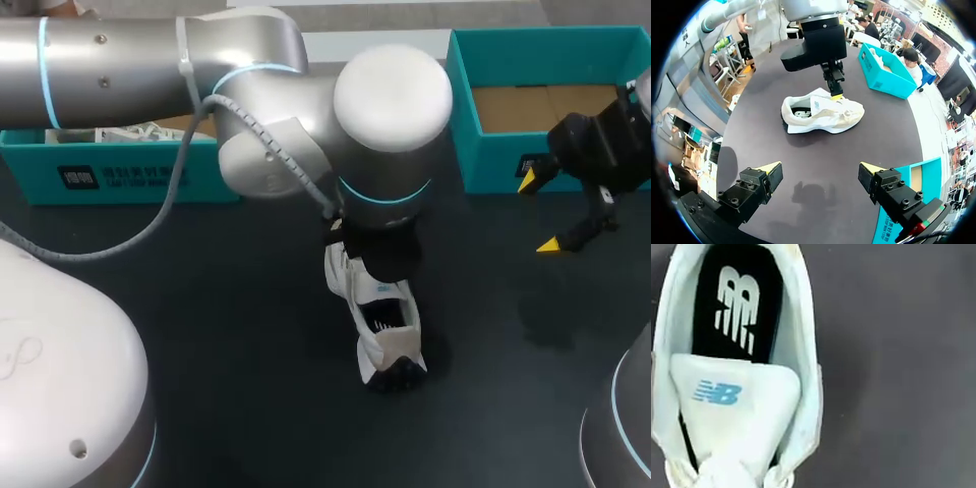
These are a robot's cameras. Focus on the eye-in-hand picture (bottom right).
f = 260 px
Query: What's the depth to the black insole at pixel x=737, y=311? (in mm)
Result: 167 millimeters
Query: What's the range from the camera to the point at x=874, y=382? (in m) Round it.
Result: 0.25 meters
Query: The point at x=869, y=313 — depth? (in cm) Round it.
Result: 23 centimeters
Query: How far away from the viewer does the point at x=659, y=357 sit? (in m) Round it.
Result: 0.12 meters
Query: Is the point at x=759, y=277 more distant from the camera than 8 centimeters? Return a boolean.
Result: true
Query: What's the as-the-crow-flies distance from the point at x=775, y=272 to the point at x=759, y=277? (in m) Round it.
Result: 0.01 meters
